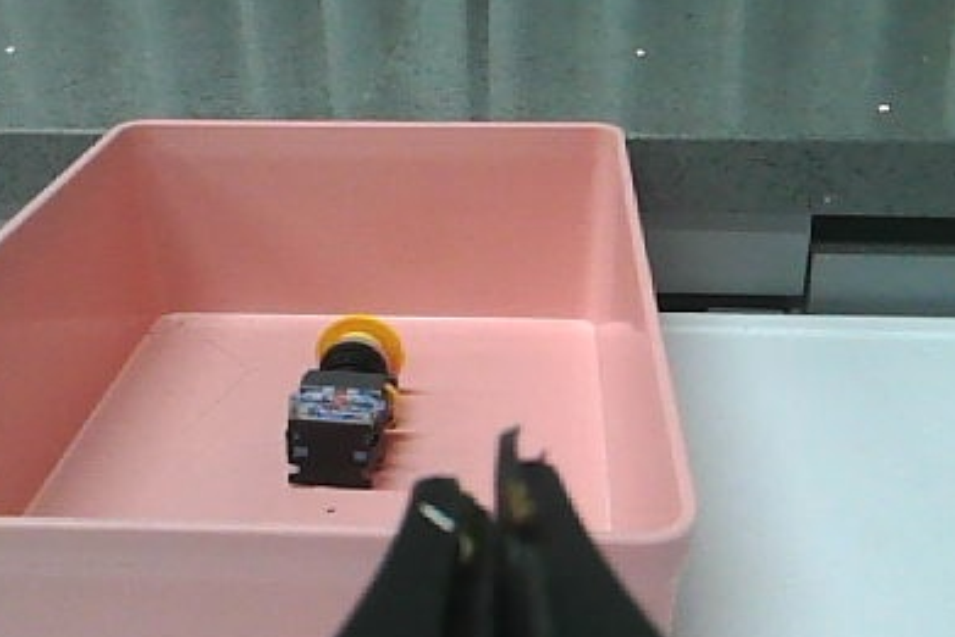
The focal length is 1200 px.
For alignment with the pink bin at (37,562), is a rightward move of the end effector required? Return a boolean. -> false
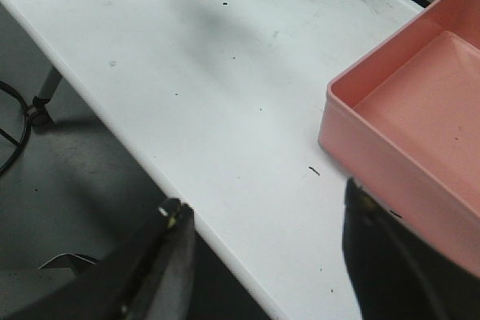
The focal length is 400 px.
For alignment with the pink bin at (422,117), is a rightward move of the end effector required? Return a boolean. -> true
